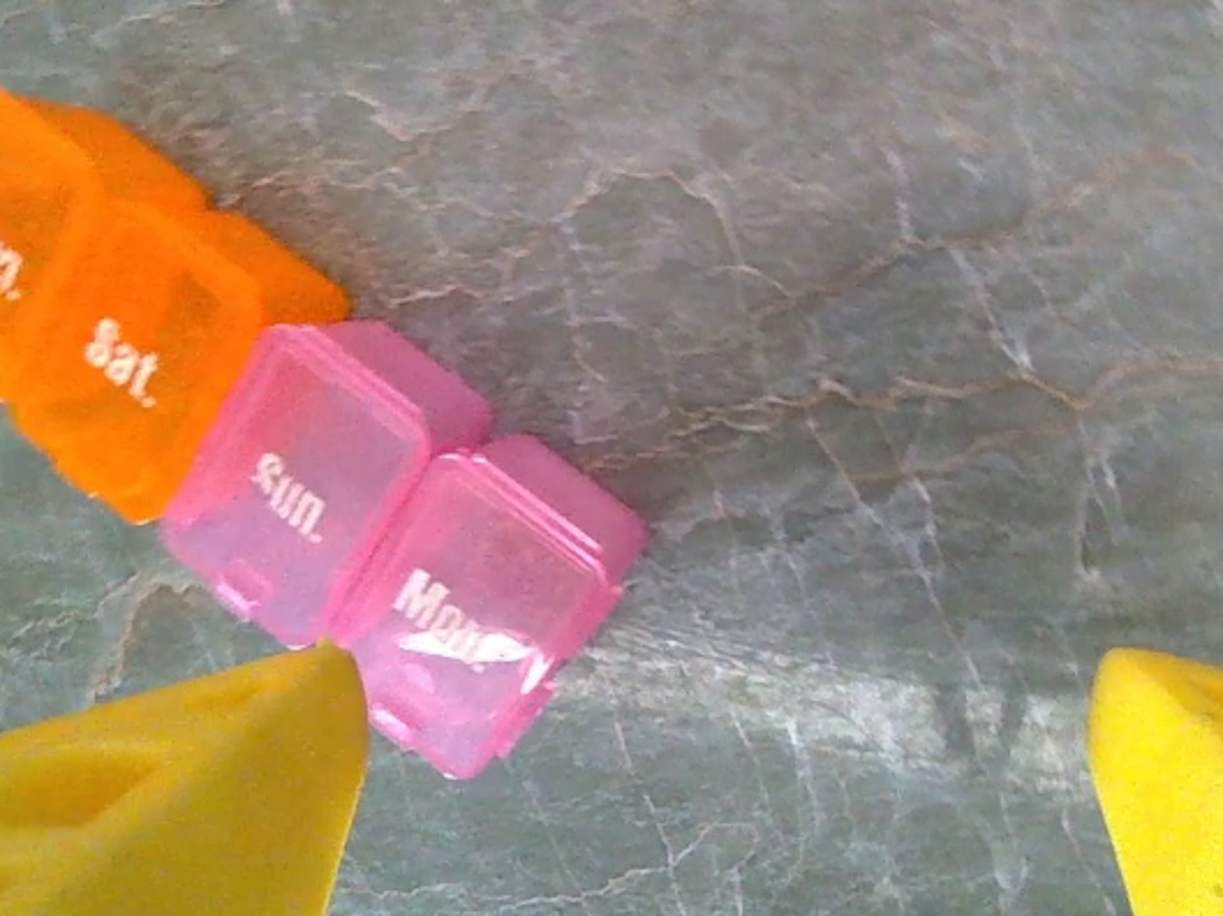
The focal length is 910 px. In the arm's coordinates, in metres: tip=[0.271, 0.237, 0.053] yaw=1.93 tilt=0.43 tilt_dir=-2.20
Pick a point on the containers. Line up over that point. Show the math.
Containers: pixel (248, 412)
Spot straight below the gripper: (790, 575)
Error right in the picture ≈ -0.069 m
Error up in the picture ≈ 0.025 m
Picture right, in the arm's axes = (cos(yaw), sin(yaw)) = (cos(1.93), sin(1.93)) = (-0.352, 0.936)
Picture up, in the arm's axes = (-sin(yaw), cos(yaw)) = (-0.936, -0.352)
Move = error right × picture right + error up × picture up = -0.069 × (-0.352, 0.936) + 0.025 × (-0.936, -0.352) = (0.001, -0.073) m
Goal = tip + move = (0.271, 0.237) + (0.001, -0.073) = (0.272, 0.164) m
Length of the move = √(0.001² + (-0.073)²) = 0.073 m
Already lined up (within 0.02 m)? 0.073 ≥ 0.02, so no
